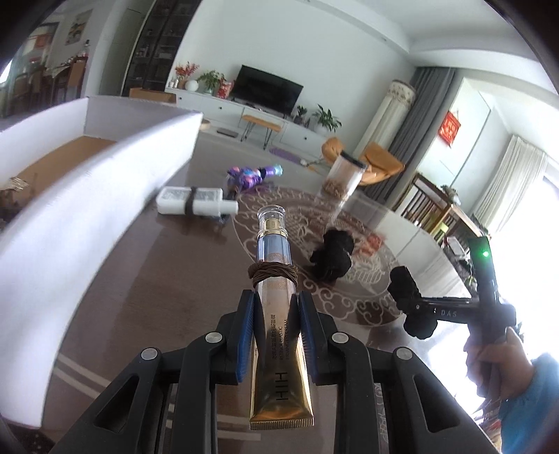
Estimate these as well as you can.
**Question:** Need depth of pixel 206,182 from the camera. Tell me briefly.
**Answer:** Close to 1 foot.

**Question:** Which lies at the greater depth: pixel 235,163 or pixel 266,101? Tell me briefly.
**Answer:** Pixel 266,101 is farther.

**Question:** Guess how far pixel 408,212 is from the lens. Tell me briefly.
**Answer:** About 7 feet from the camera.

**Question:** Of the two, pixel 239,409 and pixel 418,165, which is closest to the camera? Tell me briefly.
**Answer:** I'd say pixel 239,409.

